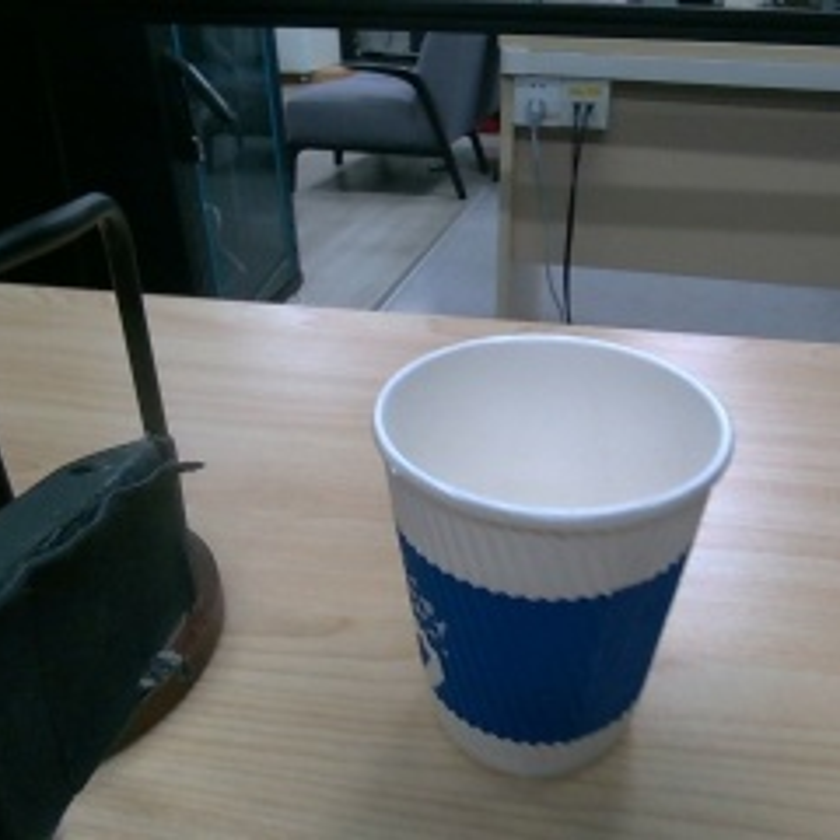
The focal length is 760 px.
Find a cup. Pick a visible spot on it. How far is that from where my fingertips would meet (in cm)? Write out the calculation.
Where the fingertips would meet: at (558, 463), depth ≈ 11.2 cm
Cup: at (554, 540), depth ≈ 14.1 cm
Ahead = object depth − fingertip depth = 14.1 − 11.2 = 2.9 cm
Right of the fingertips ≈ 0.2 cm
Down from the fingertips ≈ 1.6 cm
Distance = √(ahead² + right² + down²) = √(2.9² + 0.2² + 1.6²) = 3.3 cm
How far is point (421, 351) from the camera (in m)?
0.409
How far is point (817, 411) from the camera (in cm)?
36.0
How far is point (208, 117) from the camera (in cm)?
155.8
